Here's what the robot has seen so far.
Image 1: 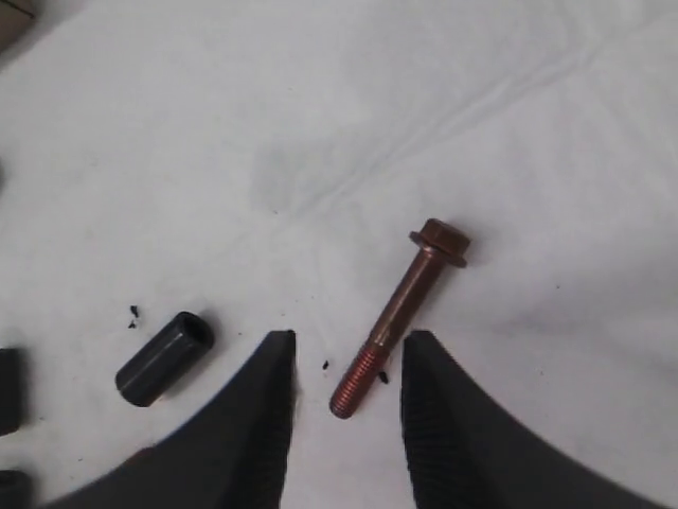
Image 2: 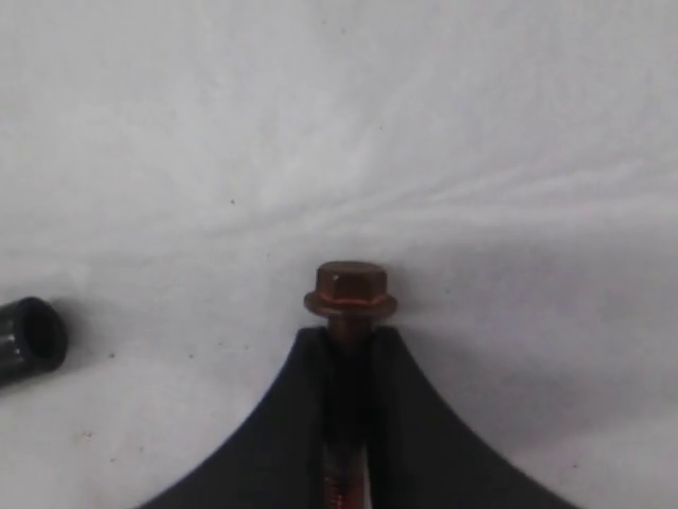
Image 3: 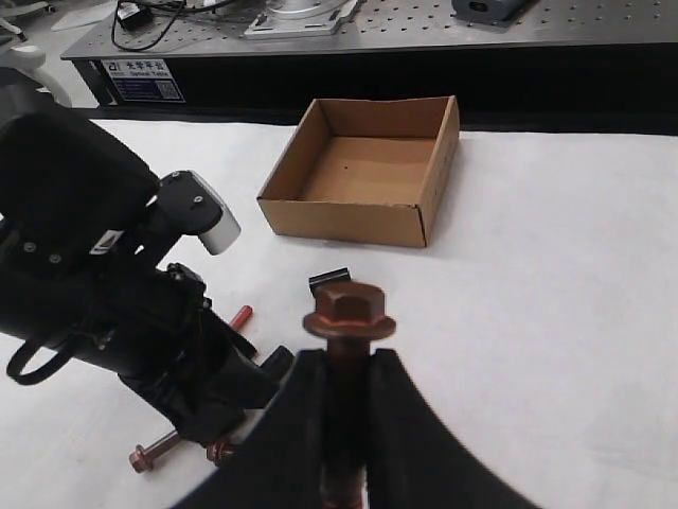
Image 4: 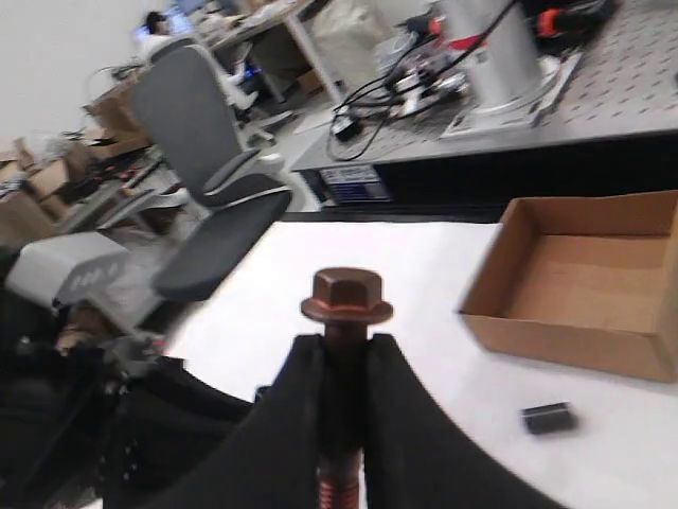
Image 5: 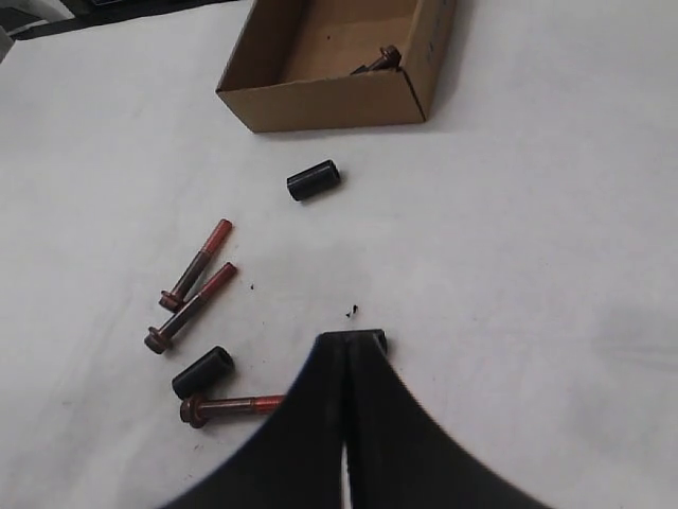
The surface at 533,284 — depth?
Seen from the camera, the surface at 533,284 lies at a depth of 26 cm.
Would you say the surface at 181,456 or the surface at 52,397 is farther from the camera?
Of the surface at 181,456 and the surface at 52,397, the one farther from the camera is the surface at 52,397.
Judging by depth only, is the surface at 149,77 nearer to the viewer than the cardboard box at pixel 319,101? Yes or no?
no
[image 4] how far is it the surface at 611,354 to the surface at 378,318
distance from the surface at 611,354 to the surface at 378,318 is roughly 30 cm
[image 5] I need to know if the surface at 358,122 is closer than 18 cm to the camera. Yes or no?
no
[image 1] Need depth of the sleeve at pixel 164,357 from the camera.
The estimated depth of the sleeve at pixel 164,357 from the camera is 18 cm.
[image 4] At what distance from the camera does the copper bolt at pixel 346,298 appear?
By my estimate, the copper bolt at pixel 346,298 is 11 cm from the camera.
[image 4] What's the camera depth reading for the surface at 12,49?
The depth at the surface at 12,49 is 305 cm.
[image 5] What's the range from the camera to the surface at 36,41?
The depth at the surface at 36,41 is 65 cm.
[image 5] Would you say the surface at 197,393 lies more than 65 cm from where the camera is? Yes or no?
no
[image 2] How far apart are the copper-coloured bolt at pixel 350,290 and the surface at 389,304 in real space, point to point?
The direct distance between the copper-coloured bolt at pixel 350,290 and the surface at 389,304 works out to 1 cm.
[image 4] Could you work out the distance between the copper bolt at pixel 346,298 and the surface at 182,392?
Measured point to point, the copper bolt at pixel 346,298 and the surface at 182,392 are 15 cm apart.
